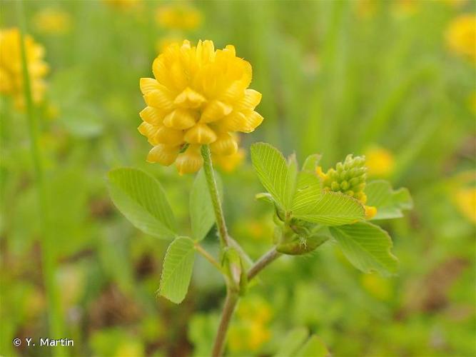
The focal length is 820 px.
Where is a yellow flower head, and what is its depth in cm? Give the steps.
Pixel: (197, 103)
Edges: (163, 163), (230, 45)
Apparent size = sqrt((230 - 163)^2 + (163 - 45)^2) = 136 px
Actual size ≈ 1.3 cm
Distance from the camera = focal length * actual size / apparent size = 820 * 1.3 / 136 = 7.8 cm
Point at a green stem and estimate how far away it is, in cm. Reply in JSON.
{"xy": [215, 195], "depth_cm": 7.9}
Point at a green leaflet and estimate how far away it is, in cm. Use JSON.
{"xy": [142, 201], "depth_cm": 8.8}
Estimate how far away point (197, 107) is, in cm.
7.6
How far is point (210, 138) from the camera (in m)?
0.076
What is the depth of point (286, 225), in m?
0.080
